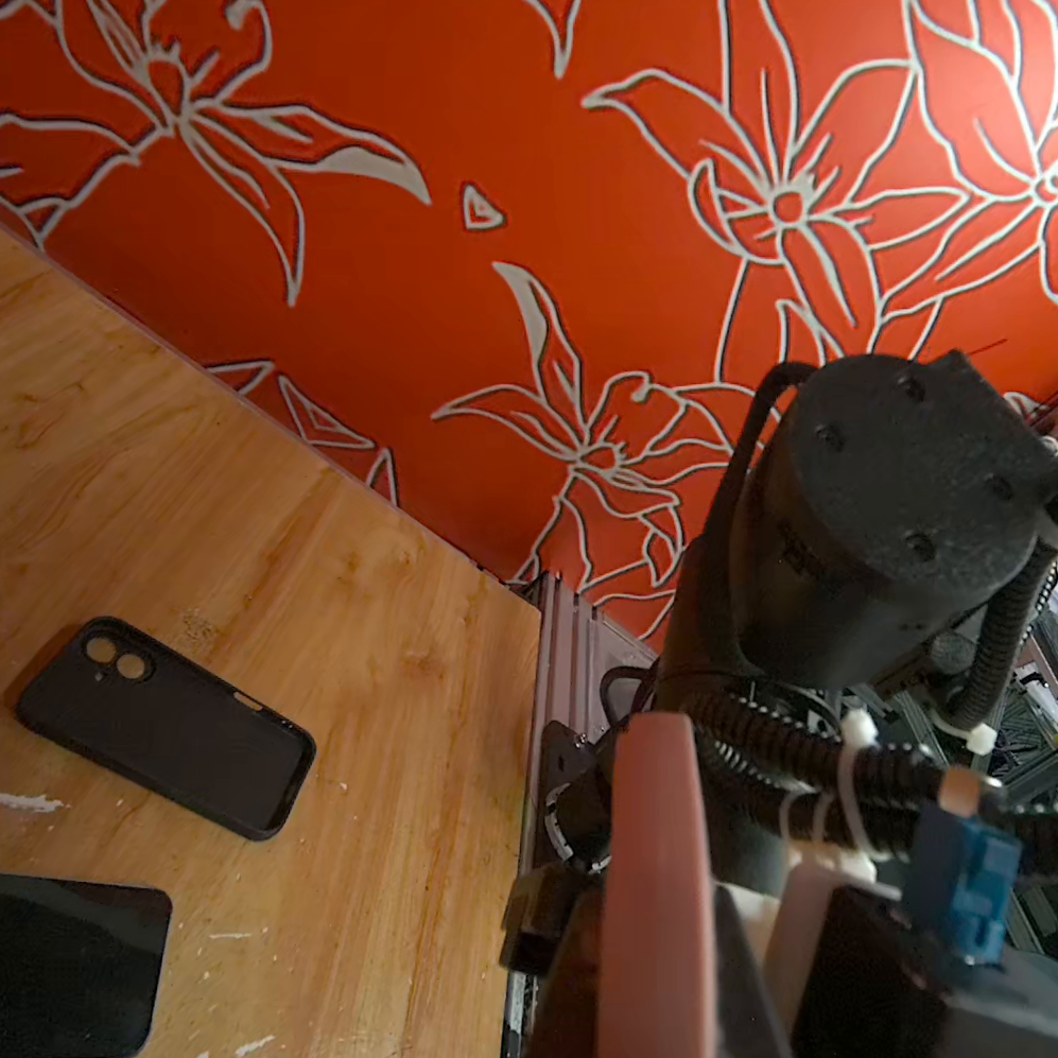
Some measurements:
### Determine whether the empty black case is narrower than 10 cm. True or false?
True.

